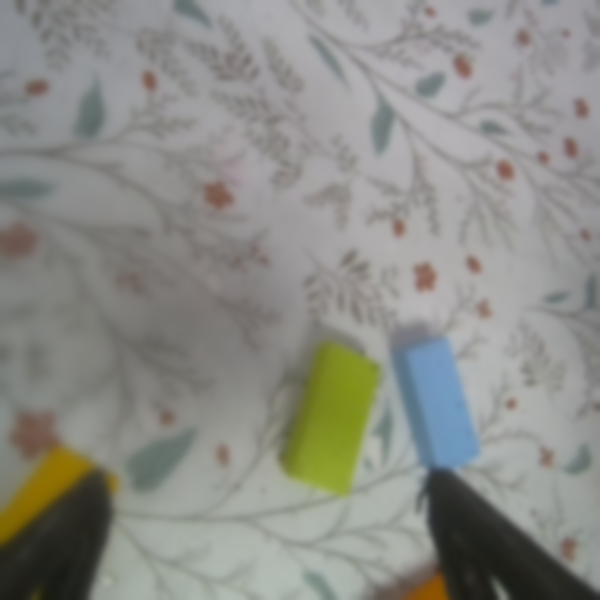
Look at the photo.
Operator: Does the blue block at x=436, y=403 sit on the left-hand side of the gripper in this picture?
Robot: no
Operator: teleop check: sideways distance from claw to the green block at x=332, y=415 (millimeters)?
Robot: right: 29 millimeters
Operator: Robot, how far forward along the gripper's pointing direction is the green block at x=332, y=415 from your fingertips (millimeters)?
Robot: 56 millimeters
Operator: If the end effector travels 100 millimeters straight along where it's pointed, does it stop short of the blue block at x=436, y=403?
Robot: no
